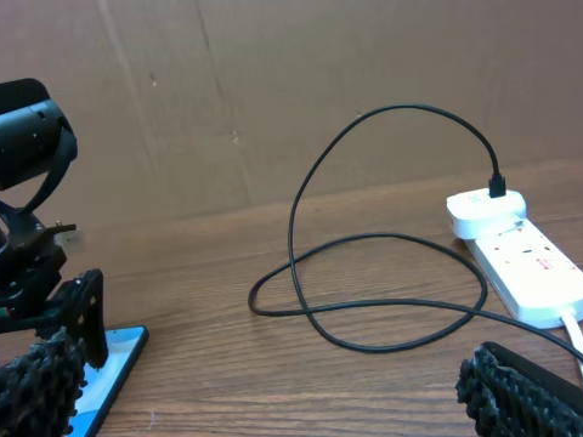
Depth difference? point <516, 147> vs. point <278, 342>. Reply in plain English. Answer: Close to 20.9cm.
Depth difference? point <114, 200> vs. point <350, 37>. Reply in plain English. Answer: Close to 14.6cm.
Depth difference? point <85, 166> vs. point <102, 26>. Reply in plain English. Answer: Close to 9.7cm.
